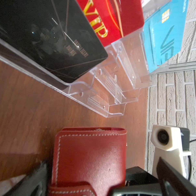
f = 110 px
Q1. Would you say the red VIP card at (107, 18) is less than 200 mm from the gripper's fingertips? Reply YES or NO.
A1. YES

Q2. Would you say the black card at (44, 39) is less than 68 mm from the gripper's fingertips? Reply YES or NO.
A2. NO

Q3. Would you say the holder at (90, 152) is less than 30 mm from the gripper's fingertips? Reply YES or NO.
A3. YES

